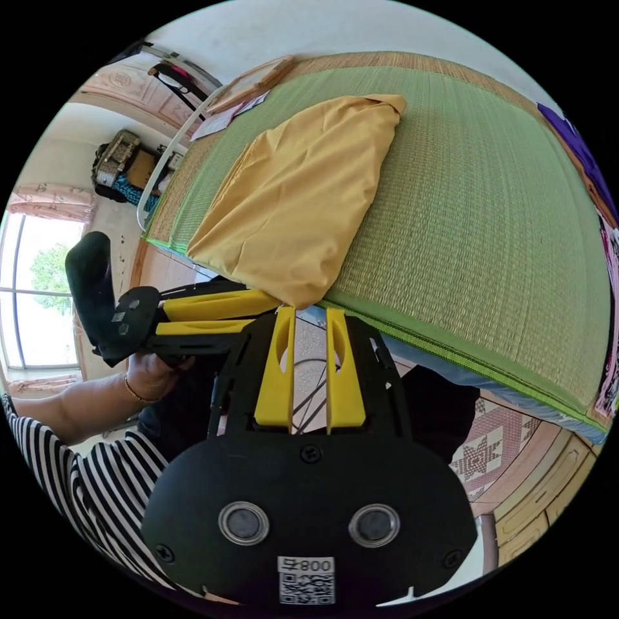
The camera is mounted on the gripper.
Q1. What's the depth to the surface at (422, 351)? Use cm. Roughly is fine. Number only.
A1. 17

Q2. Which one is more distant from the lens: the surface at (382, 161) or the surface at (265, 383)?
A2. surface at (382, 161)

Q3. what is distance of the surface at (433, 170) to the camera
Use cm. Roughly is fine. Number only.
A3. 17

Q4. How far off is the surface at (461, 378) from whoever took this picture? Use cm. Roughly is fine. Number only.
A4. 17

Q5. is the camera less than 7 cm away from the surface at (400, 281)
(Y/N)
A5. N

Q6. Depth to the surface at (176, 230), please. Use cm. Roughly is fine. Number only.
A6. 37

